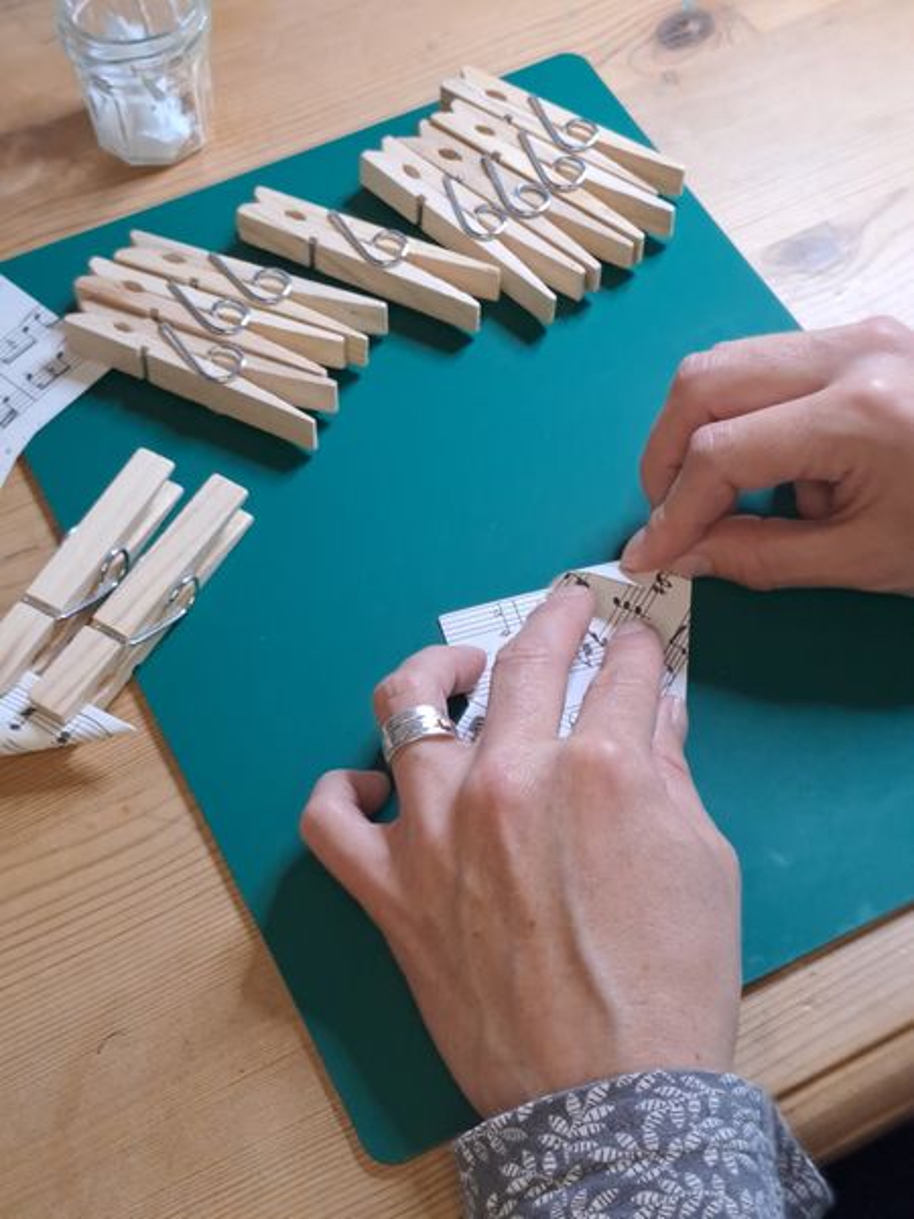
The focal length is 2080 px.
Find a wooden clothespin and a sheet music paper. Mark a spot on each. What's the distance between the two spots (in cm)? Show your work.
Wooden clothespin: at (208, 311), depth: about 57.6 cm
Sheet music paper: at (608, 616), depth: about 53.3 cm
Difference in the image plane: about 13.7 cm
Depth difference = 57.6 - 53.3 = 4.3 cm
Distance = sqrt(difference in the image plane^2 + depth difference^2) = sqrt(13.7^2 + 4.3^2) = 14.4 cm
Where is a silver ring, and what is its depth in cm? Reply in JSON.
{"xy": [415, 728], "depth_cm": 49.5}
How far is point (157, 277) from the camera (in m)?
0.586
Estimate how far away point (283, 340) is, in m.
0.576
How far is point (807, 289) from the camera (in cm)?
59.7
